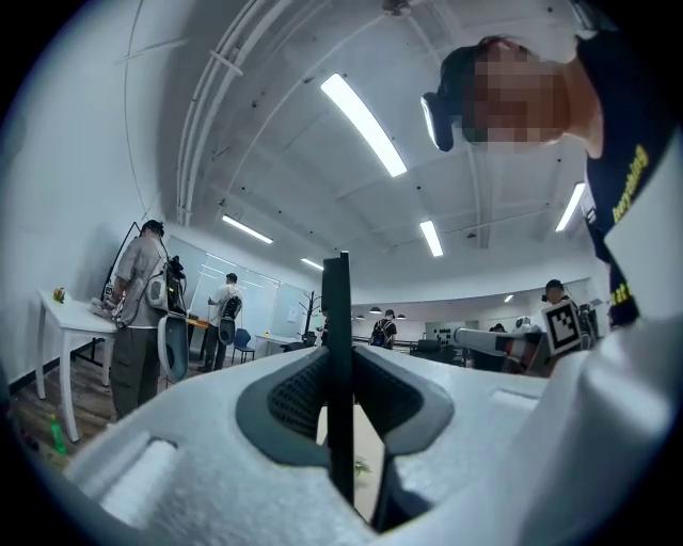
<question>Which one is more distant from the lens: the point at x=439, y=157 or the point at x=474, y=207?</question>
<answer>point at x=474, y=207</answer>
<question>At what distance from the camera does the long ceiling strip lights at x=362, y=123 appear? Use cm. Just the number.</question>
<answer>114</answer>
